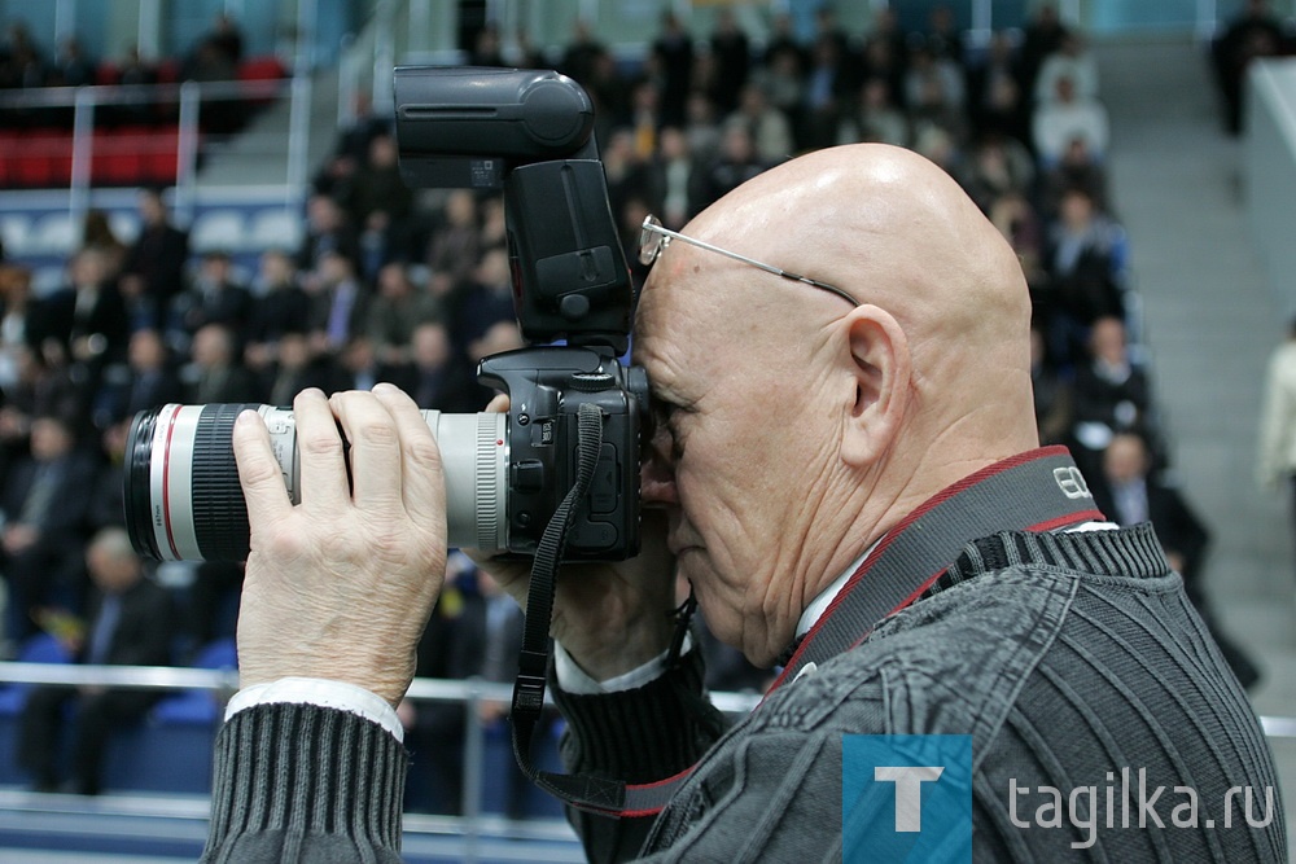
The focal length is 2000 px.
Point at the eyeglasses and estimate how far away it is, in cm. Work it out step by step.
Pixel: (665, 236)
Edge pixels: (639, 236), (857, 301)
Span in pixels = sqrt((857 - 639)^2 + (301 - 236)^2) = 227 px
Physical span ≈ 10.7 cm
Distance = focal length * physical span / span in pixels = 2000 * 10.7 / 227 = 94.3 cm
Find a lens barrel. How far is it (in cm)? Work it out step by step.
Pixel: (213, 492)
Edge pixels: (127, 482), (506, 474)
Span in pixels = sqrt((506 - 127)^2 + (482 - 474)^2) = 379 px
Physical span ≈ 17.0 cm
Distance = focal length * physical span / span in pixels = 2000 * 17.0 / 379 = 89.7 cm
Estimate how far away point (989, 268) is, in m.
0.88
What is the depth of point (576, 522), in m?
0.91
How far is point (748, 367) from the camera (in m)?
0.88
